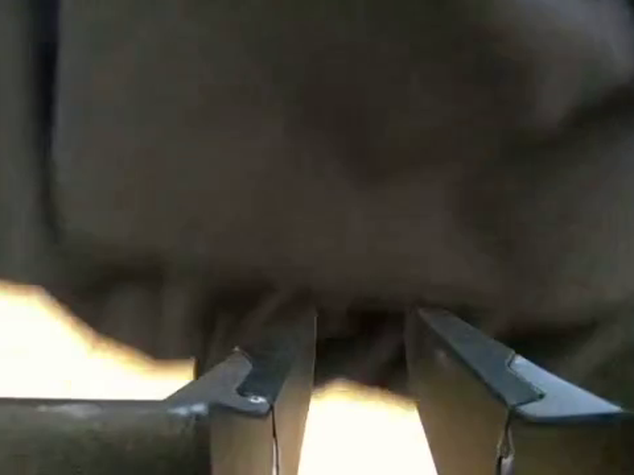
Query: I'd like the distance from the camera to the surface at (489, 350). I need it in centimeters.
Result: about 7.4 cm
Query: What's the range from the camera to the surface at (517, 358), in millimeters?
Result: about 71 mm
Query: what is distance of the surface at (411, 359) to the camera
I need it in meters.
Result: about 0.097 m
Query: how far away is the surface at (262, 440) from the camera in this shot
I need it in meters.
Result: about 0.053 m
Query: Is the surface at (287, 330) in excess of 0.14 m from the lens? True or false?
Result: false
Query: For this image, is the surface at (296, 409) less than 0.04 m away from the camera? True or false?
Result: false
